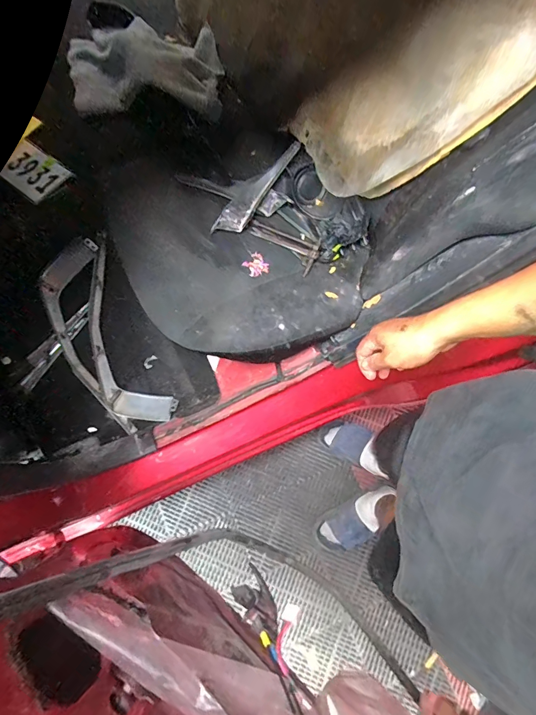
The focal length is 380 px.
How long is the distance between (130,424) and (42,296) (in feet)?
1.399

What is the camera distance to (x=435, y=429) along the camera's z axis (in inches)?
18.83

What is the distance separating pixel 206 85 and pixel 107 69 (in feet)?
0.759

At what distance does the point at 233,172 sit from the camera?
774 mm

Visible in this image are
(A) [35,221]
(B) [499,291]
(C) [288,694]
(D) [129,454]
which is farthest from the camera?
(A) [35,221]

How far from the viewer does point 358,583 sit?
1.129 metres

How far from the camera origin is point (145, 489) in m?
0.908

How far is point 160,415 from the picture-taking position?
0.969m

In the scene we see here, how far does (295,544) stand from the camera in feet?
3.871

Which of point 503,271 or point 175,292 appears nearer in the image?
point 503,271

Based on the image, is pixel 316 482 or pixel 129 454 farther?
pixel 316 482

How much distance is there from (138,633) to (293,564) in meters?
0.539

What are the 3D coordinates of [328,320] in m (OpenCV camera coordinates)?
(0.111, -0.068, 0.713)

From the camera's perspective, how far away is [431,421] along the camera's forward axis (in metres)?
0.490

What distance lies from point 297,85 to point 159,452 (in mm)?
792

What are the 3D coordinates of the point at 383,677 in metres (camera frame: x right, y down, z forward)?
(0.325, 0.896, 1.078)

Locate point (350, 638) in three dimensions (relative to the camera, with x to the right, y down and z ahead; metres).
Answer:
(0.242, 0.822, 1.123)

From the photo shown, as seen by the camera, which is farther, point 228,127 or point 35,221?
point 35,221

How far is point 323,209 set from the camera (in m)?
0.781

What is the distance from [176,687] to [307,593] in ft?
2.899

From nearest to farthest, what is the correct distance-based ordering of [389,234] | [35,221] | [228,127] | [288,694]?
1. [288,694]
2. [389,234]
3. [228,127]
4. [35,221]

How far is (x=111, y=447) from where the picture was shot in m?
0.865

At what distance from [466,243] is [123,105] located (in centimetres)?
72.0
